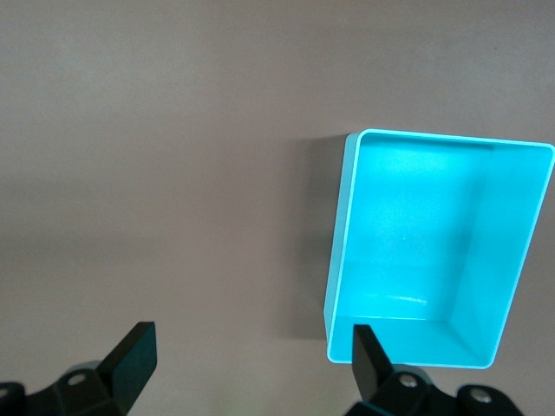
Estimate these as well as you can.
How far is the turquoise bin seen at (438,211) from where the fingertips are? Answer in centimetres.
roughly 44.0 cm
